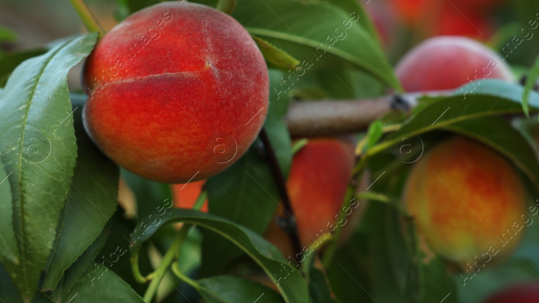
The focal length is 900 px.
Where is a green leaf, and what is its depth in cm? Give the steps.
Pixel: (83, 204)
Edge pixels: (52, 289), (86, 97)
Apparent span = sqrt((86 - 52)^2 + (289 - 97)^2) = 195 px
Actual span: about 7.1 cm
Depth = focal length * actual span / apparent span = 900 * 7.1 / 195 = 32.8 cm
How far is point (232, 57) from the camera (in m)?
0.33
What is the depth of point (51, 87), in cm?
31.6
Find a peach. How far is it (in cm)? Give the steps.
Pixel: (176, 92)
Edge pixels: (85, 122), (264, 63)
Apparent span = sqrt((264 - 85)^2 + (122 - 63)^2) = 188 px
Actual span: about 6.9 cm
Depth = focal length * actual span / apparent span = 900 * 6.9 / 188 = 33.0 cm
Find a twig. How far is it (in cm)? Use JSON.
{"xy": [377, 110], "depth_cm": 41.7}
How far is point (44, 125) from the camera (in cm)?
30.9
